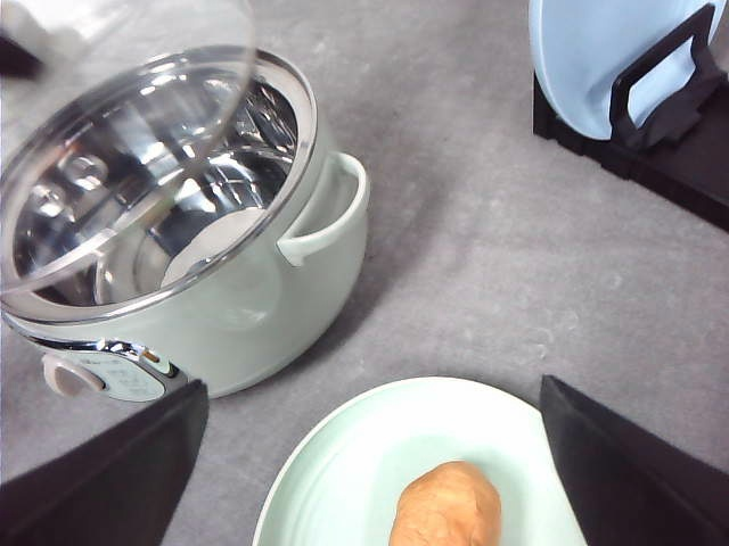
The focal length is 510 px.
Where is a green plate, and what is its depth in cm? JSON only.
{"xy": [341, 479], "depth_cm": 32.0}
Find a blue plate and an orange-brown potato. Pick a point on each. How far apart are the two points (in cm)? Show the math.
Blue plate: pixel (591, 57), depth ≈ 38.0 cm
Orange-brown potato: pixel (445, 507), depth ≈ 25.1 cm
Offset in the image plane ≈ 30.0 cm
Depth offset = 38.0 - 25.1 = 12.9 cm
Total distance = √(offset in the image plane² + depth offset²) = √(30.0² + 12.9²) = 32.7 cm
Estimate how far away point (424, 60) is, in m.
0.547
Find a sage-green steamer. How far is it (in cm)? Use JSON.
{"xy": [263, 297], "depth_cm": 29.9}
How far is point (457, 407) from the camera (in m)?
0.321
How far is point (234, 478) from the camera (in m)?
0.345
